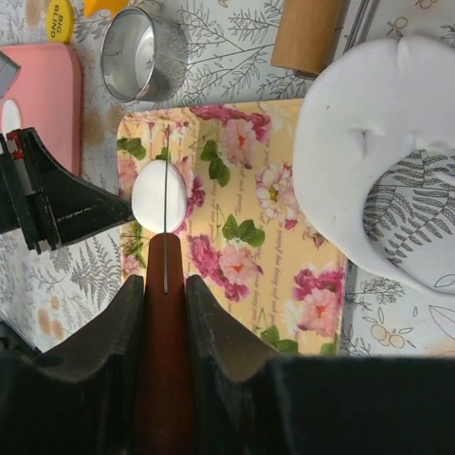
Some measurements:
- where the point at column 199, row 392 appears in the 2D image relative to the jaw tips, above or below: below
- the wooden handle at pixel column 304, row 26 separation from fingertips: 165 millimeters
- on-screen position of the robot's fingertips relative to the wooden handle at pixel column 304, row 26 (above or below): below
